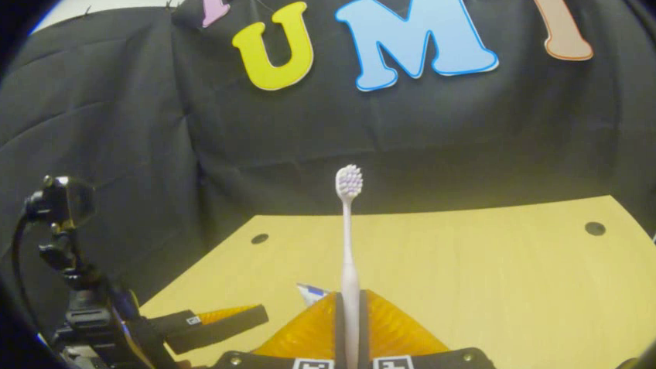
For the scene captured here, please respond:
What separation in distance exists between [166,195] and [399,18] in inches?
42.20

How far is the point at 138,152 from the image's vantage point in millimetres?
782

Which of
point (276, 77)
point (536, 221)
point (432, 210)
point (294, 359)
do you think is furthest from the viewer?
point (276, 77)

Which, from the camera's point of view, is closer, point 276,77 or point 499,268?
point 499,268

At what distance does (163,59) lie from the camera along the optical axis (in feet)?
2.85

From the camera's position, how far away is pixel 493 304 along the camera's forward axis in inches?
10.70

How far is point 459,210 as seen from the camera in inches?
23.03

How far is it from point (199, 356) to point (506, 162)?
79.5cm

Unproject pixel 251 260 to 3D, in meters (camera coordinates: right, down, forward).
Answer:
(-0.209, 0.227, 0.618)

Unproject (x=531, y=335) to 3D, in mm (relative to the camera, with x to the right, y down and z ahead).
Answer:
(263, 227, 181)

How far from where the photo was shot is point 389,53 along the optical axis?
1.726ft

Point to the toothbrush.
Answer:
(347, 244)

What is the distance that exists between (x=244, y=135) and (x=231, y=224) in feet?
1.65

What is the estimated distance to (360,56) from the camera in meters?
0.57

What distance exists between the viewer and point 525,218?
0.43m

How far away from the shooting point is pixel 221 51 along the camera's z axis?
0.79 metres

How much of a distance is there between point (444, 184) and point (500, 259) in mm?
280

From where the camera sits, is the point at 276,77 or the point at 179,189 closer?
the point at 276,77
